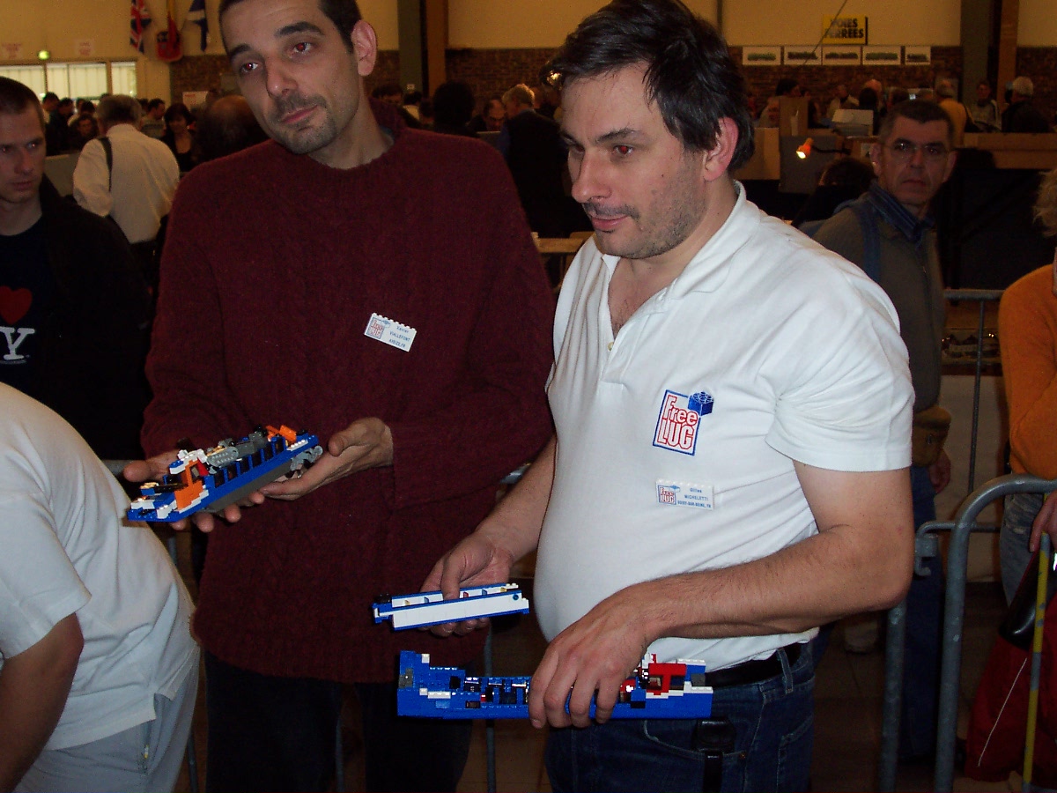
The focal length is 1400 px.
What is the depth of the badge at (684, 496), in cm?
153.0
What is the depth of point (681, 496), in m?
1.526
